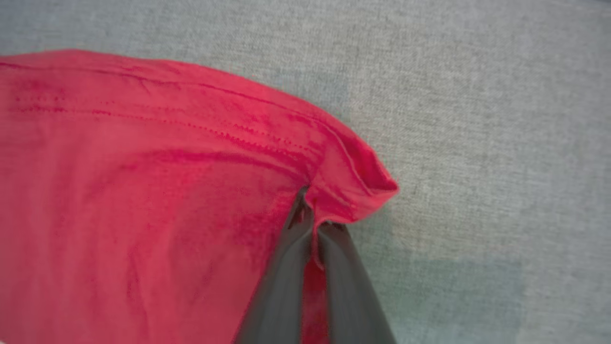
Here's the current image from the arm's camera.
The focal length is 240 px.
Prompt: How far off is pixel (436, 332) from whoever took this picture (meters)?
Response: 0.087 m

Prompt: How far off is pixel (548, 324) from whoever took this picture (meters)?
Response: 0.083 m

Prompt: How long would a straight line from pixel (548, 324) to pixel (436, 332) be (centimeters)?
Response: 4.3 cm

